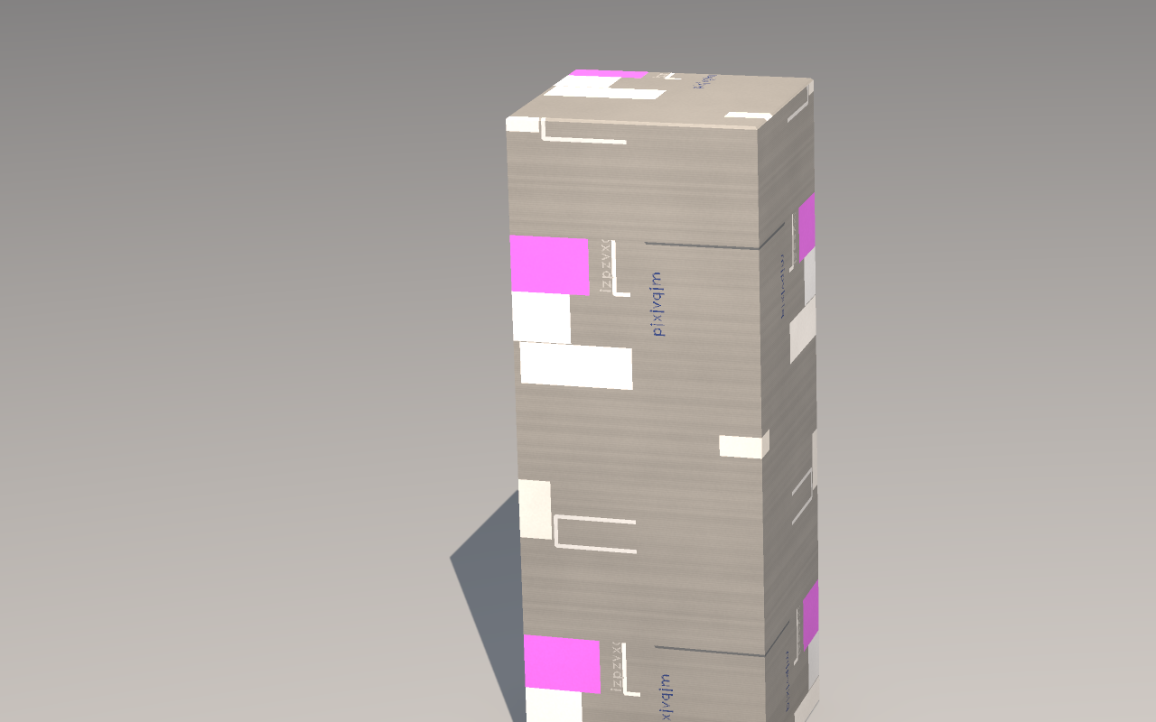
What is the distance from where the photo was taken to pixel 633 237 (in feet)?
3.530

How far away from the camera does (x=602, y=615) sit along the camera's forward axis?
111.4cm

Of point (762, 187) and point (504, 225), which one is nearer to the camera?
point (762, 187)

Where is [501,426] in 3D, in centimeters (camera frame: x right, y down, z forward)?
(-3.1, 2.7, 147.0)

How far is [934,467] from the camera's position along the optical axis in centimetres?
140.4

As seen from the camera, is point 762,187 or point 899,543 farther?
point 899,543

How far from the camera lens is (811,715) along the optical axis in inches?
45.89

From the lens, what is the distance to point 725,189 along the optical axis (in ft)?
3.487

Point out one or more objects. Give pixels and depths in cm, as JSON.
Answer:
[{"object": "box", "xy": [666, 396], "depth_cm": 108.7}]

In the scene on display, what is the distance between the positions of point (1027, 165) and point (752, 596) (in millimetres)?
816

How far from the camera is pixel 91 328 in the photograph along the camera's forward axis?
162.7 cm

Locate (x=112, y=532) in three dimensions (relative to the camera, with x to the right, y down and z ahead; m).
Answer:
(-0.175, 0.064, 1.358)

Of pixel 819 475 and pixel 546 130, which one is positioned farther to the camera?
pixel 819 475

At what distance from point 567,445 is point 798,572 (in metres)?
0.091

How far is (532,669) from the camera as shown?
1126 millimetres

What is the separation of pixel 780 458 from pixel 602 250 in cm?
8.7

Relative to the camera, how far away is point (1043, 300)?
1628 millimetres

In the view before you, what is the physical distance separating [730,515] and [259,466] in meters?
0.379
